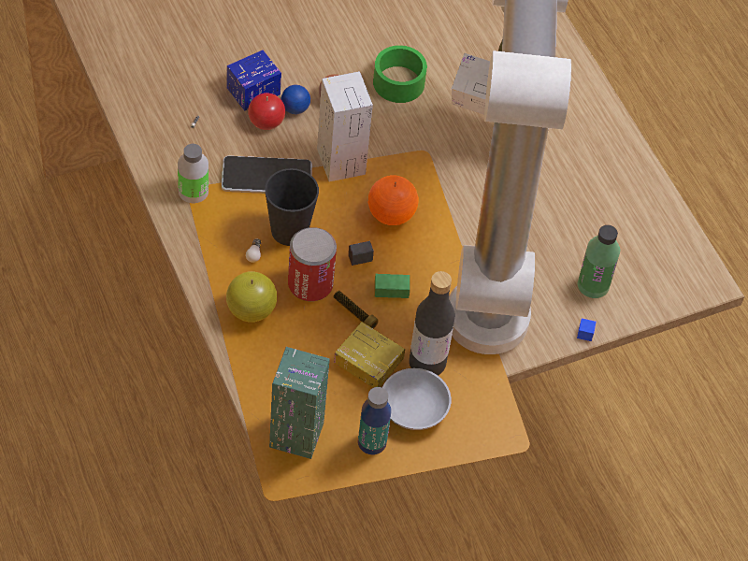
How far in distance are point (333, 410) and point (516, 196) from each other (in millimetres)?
451

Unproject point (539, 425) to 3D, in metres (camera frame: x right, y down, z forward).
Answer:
(0.335, 0.294, 3.900)

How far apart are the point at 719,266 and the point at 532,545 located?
0.798 meters

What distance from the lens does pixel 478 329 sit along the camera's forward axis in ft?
10.085

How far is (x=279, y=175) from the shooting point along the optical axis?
10.278 ft

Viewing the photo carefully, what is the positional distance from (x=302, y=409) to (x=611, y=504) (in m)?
1.147

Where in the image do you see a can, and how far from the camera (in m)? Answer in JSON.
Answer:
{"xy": [311, 264], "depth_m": 3.036}

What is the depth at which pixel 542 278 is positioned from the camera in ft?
10.444

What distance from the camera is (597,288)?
10.312 feet

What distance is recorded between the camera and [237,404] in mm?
3007

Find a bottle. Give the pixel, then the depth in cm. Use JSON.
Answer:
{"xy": [374, 422], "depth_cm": 289.1}

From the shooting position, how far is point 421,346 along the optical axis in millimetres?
2993

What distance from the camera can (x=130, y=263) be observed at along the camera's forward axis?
405.8 cm

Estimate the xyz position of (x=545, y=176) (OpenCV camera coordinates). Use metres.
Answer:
(0.294, -0.179, 3.305)

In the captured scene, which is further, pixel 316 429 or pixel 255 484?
pixel 255 484

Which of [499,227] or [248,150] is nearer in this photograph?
[499,227]

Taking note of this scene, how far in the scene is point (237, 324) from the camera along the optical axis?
309.0 centimetres

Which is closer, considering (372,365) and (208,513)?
(372,365)

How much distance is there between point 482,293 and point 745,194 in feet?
4.787
